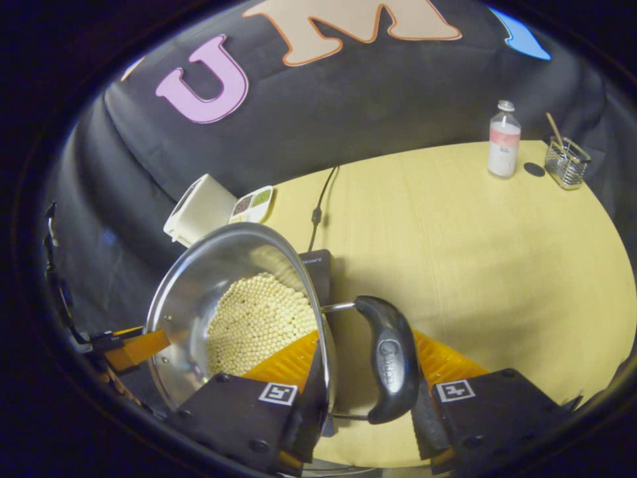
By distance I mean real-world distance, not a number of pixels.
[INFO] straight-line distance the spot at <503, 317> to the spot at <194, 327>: 42 centimeters
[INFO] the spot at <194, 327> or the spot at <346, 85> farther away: the spot at <346, 85>
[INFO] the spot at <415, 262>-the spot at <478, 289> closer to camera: the spot at <478, 289>
